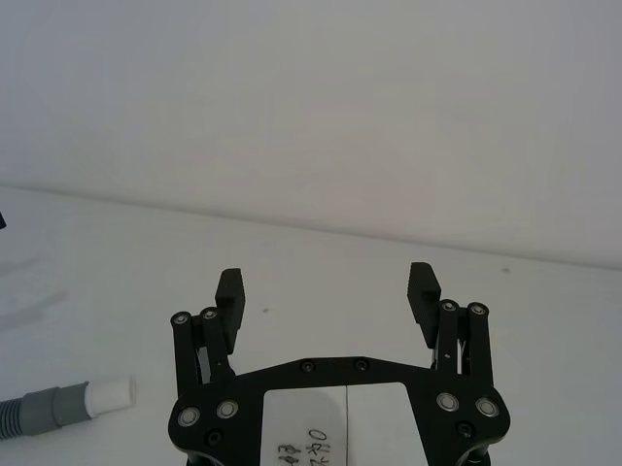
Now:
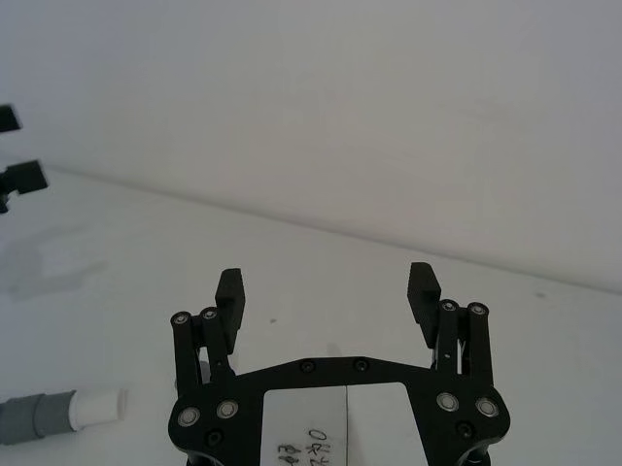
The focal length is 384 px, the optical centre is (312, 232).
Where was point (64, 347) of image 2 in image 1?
[69, 349]
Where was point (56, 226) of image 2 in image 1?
[45, 241]
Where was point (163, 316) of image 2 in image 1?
[161, 314]
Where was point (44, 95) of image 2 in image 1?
[22, 116]
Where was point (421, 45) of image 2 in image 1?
[381, 50]
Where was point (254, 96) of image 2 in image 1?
[231, 105]
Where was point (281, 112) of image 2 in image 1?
[257, 118]
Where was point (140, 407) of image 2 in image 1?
[148, 395]
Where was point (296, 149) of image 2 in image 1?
[274, 152]
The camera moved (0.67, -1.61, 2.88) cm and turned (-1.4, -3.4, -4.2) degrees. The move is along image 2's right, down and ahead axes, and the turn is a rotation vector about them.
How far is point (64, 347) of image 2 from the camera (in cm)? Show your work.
Same point in image 1: (69, 349)
Lens distortion: small
With the camera's turn undone = (69, 349) rotated by (1.4, 3.4, 4.2) degrees = (94, 318)
Disparity in x = 94 − 64 = 30 px
Pixels from centre = 94 − 312 = -218 px
Depth = (focal length × move right − pixels from centre × move ahead) ÷ disparity = (384 × 0.67 − (-218) × 2.88) ÷ 30 = (257.28 − (-627.84)) ÷ 30 = 885.12 ÷ 30 = 29.5 cm
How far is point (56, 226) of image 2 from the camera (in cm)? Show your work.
Same point in image 1: (45, 241)
Lens distortion: small
With the camera's turn undone = (45, 241) rotated by (1.4, 3.4, 4.2) degrees = (78, 213)
Disparity in x = 78 − 56 = 22 px
Pixels from centre = 78 − 312 = -234 px
Depth = (focal length × move right − pixels from centre × move ahead) ÷ disparity = (384 × 0.67 − (-234) × 2.88) ÷ 22 = (257.28 − (-673.92)) ÷ 22 = 931.2 ÷ 22 = 42.3 cm
